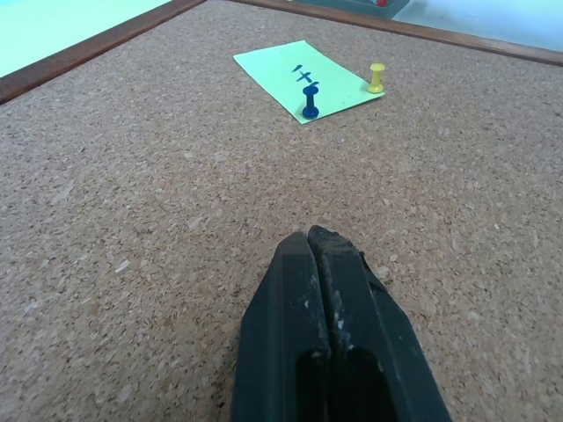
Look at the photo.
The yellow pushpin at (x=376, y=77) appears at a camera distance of 6.7 inches.
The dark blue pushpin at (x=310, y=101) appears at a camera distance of 6.1 inches.
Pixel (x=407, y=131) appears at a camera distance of 6.1 inches.
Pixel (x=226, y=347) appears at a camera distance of 3.4 inches.
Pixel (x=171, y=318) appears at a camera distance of 3.6 inches.
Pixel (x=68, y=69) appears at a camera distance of 7.2 inches.
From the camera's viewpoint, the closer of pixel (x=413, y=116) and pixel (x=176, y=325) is pixel (x=176, y=325).
